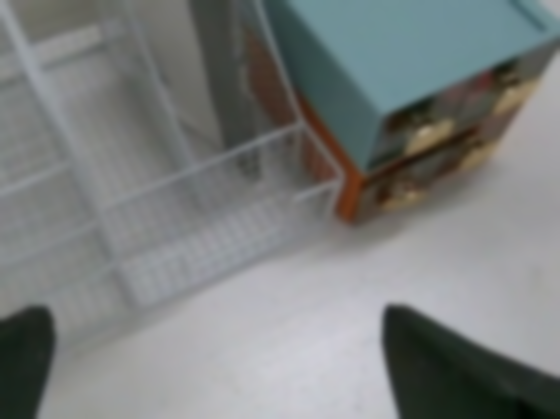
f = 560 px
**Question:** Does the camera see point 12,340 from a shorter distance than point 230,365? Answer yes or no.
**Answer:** yes

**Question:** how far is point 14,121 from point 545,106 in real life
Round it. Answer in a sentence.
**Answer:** A straight line from point 545,106 to point 14,121 would be 53 centimetres long.

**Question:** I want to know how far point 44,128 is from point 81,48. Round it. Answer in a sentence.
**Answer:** From point 44,128 to point 81,48 it is 11 centimetres.

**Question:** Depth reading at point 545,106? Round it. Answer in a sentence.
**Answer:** Point 545,106 sits 58 centimetres from the camera.

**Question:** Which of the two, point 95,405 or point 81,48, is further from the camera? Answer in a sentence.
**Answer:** Of point 95,405 and point 81,48, the camera is farther from point 81,48.

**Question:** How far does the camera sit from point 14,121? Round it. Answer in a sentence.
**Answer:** The picture puts point 14,121 at a depth of 54 centimetres.

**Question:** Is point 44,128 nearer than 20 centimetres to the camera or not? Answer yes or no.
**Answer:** no

